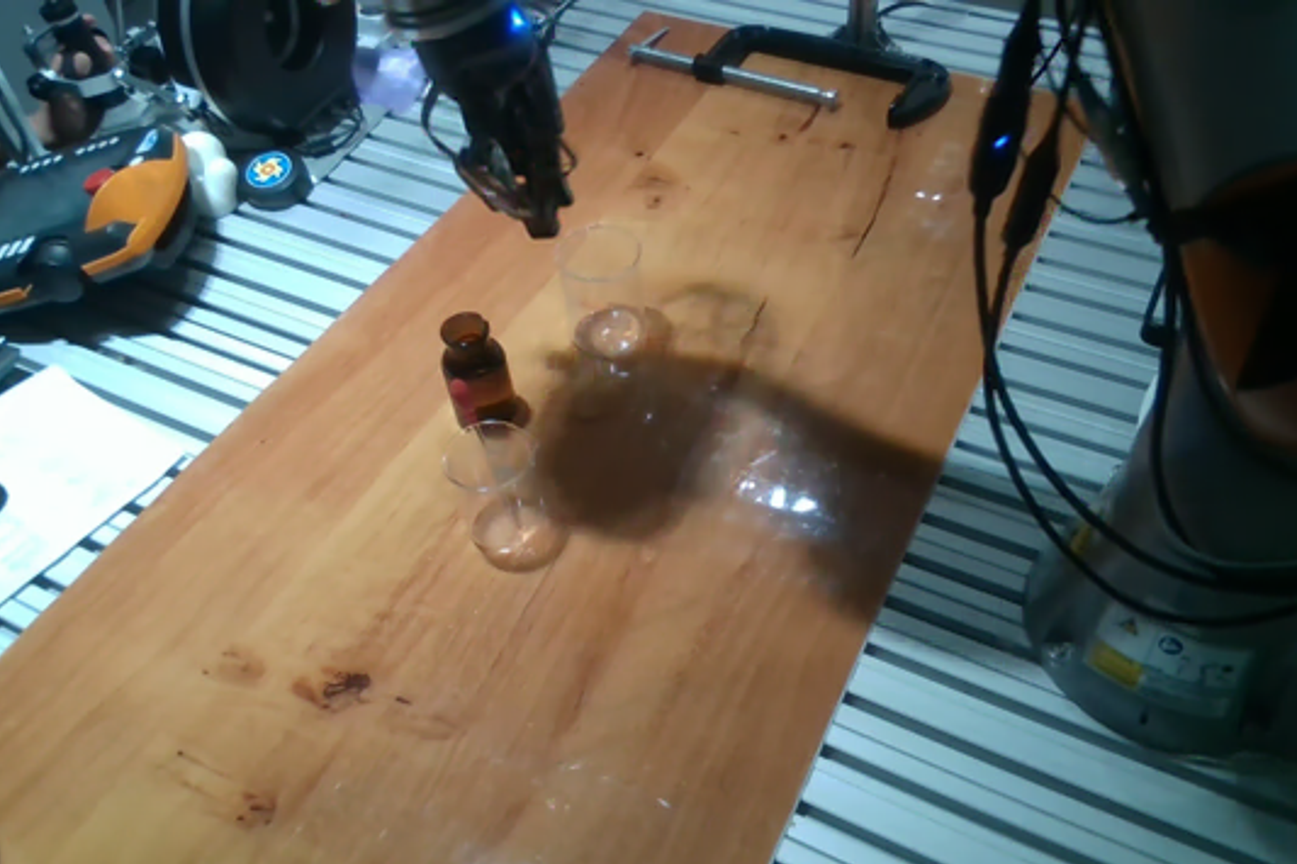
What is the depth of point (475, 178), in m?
0.742
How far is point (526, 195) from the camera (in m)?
0.784
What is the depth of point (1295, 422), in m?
0.492
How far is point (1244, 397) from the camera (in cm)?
50.4
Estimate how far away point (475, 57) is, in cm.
70.4
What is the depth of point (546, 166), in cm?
82.8
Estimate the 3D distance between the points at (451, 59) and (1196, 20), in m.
0.442
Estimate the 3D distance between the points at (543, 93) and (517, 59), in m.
0.093
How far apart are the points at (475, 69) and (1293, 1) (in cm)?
46.7
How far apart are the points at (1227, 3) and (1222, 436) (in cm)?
20.0
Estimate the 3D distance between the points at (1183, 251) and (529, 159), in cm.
44.0
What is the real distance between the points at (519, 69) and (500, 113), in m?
0.035
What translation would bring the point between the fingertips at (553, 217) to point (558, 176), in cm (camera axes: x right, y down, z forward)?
0.4, -2.9, -0.7
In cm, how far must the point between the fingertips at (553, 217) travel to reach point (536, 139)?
5.7
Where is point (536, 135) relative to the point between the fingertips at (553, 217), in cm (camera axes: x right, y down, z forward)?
-0.8, -5.2, -3.6
